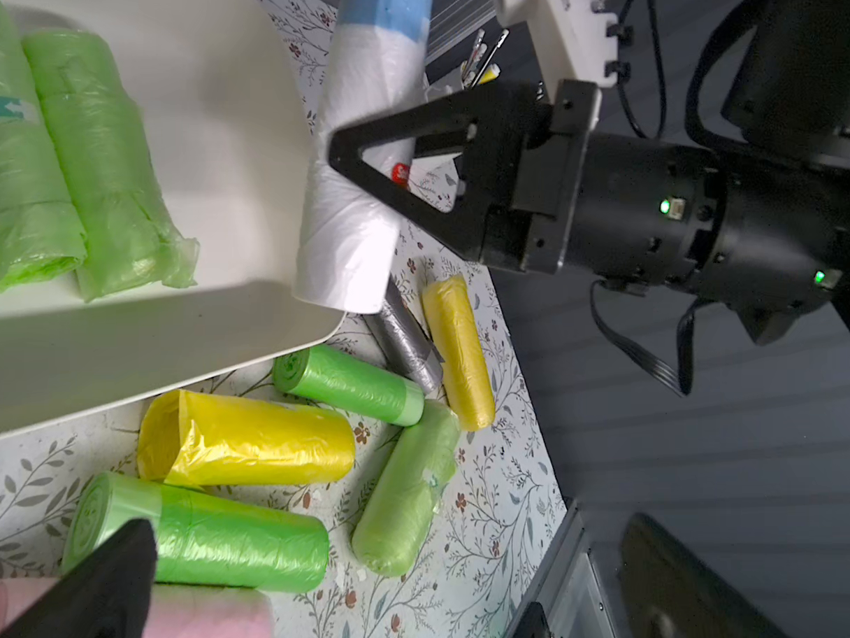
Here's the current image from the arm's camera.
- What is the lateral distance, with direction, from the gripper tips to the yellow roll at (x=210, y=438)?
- 9.5cm to the left
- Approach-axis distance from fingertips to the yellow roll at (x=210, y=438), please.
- 12.9cm
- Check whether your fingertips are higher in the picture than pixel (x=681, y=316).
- no
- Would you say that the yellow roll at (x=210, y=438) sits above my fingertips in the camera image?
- yes
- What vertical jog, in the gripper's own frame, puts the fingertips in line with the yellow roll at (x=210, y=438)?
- 10.4cm down
